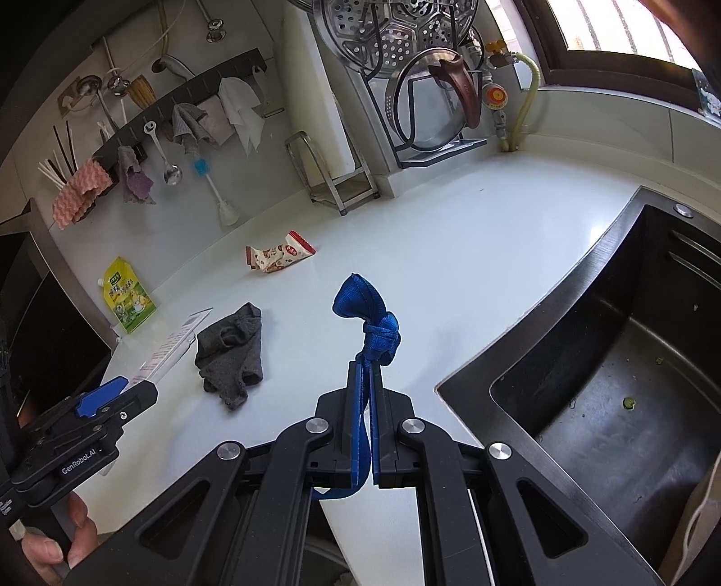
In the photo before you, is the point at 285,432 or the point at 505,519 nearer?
the point at 505,519

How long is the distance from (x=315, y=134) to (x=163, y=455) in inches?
18.77

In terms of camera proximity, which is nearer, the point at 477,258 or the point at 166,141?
the point at 477,258

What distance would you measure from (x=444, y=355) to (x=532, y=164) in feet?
1.420

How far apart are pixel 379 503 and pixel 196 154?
0.691 m

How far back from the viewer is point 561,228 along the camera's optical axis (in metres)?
0.228

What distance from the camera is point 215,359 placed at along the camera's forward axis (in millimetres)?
261

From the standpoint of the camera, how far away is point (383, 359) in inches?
4.92

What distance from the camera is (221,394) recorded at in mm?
219

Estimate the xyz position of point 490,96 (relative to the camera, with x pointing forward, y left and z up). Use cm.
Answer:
(35.8, -23.9, 39.1)

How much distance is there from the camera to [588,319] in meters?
0.164

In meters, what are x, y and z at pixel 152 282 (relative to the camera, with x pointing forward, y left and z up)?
(0.562, 0.539, 0.066)

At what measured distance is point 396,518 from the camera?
0.112m

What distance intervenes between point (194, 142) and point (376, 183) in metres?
0.380

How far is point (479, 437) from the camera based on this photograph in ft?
0.424

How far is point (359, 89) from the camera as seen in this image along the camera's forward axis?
0.342 metres

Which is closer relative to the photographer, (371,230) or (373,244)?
(373,244)

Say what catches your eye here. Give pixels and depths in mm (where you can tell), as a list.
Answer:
- crumpled dark grey cloth [232, 352]: 262 mm
- wall rail [197, 89]
- knotted blue strap [367, 315]: 123 mm
- dark sink [608, 383]
